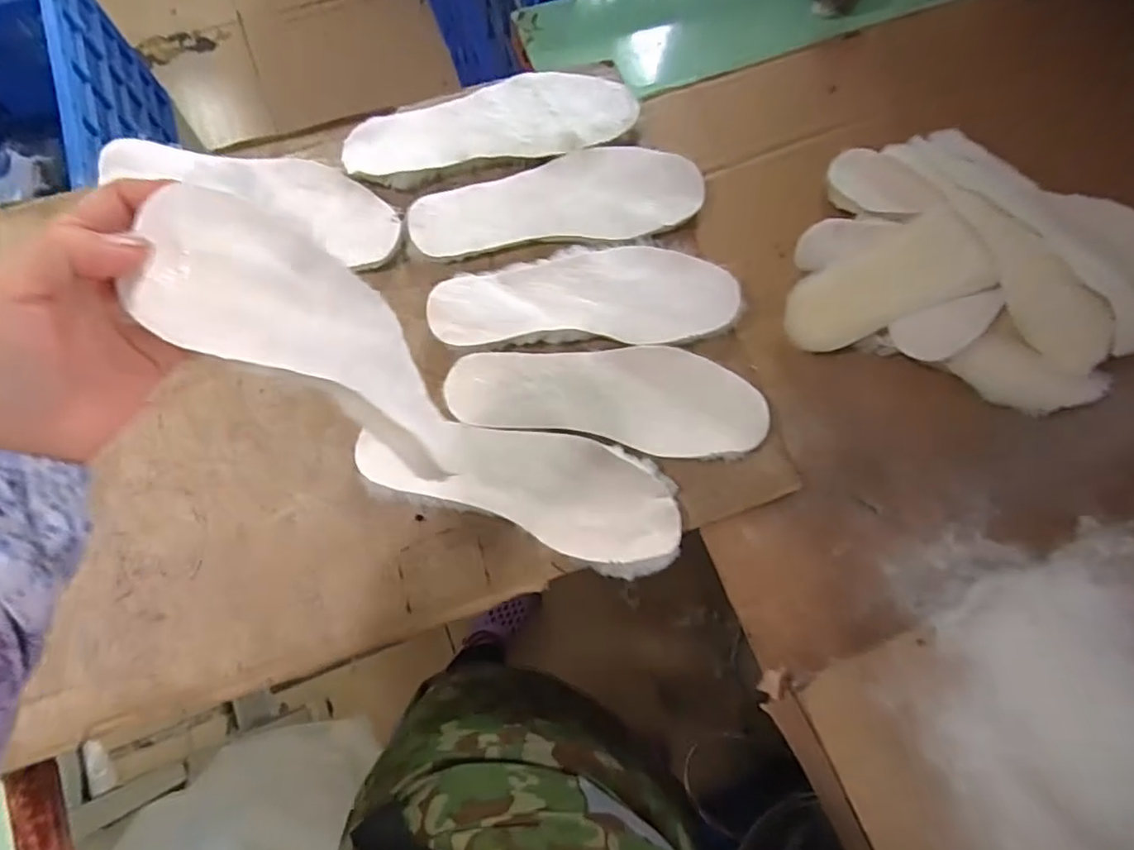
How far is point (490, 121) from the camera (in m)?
0.573
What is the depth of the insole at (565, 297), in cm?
54.3
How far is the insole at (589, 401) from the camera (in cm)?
53.2
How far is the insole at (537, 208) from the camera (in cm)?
56.9
